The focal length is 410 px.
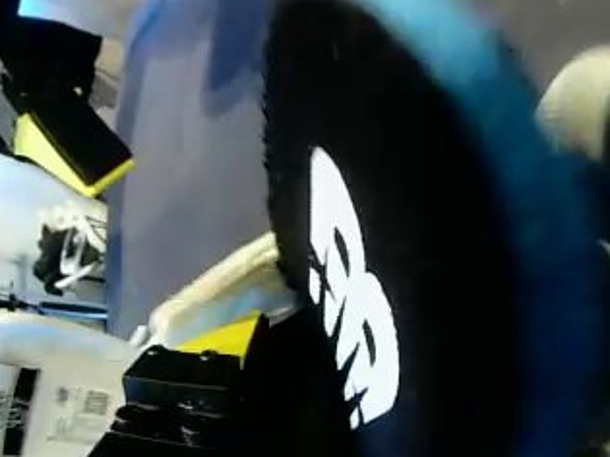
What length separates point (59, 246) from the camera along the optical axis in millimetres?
2085

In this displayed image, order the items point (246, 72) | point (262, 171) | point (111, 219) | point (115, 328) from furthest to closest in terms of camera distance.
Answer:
1. point (111, 219)
2. point (115, 328)
3. point (246, 72)
4. point (262, 171)

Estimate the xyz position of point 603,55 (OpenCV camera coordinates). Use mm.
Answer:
(116, -63, 117)

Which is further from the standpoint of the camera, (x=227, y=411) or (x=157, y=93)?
(x=157, y=93)

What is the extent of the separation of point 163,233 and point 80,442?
11.03 inches

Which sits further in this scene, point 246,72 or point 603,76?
point 246,72

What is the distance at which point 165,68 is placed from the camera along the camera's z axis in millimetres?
470

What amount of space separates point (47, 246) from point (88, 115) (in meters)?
2.466

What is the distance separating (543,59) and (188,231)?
287 mm

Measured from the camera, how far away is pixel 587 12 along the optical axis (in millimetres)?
122

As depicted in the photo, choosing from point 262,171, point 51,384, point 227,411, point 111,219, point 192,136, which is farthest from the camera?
point 111,219

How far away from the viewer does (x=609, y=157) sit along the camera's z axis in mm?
113

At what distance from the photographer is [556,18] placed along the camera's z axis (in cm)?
13.3

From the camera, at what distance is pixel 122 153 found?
0.380ft

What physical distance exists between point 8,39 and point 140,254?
32.5 centimetres

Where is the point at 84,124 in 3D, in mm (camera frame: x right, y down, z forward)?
(-70, -30, 112)

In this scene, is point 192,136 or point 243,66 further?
point 192,136

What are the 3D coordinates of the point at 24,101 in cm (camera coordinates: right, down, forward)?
(-8.8, -3.5, 10.0)

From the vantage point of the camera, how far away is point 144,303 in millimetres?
382

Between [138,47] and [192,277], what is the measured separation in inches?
19.73

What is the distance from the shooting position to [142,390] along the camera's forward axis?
7.7 centimetres

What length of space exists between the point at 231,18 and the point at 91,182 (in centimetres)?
31.6

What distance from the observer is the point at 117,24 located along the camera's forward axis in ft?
5.834
